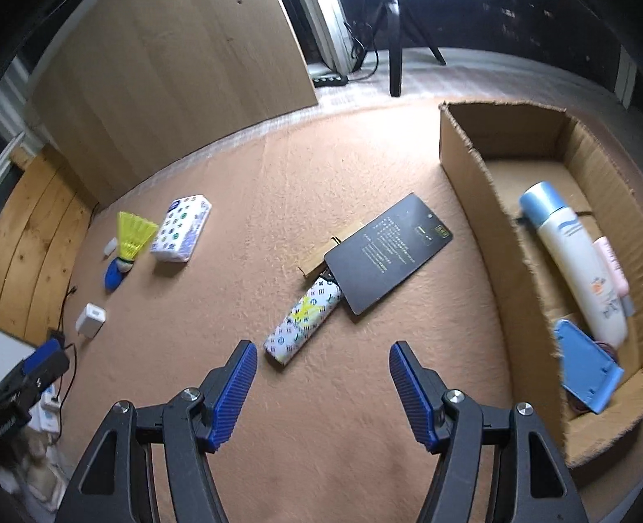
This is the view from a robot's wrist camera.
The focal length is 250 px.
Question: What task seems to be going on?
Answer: The robot seems to be picking up small items from the table and putting them in a cardboard box.

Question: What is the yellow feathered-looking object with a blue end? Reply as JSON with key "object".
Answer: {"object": "shuttlecock"}

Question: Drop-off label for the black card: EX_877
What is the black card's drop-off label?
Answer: EX_877

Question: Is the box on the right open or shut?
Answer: The box on the right is open.

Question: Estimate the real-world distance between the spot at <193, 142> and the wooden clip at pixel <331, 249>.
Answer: 35.9 cm

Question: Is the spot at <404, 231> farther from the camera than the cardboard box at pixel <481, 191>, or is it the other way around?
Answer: the spot at <404, 231>

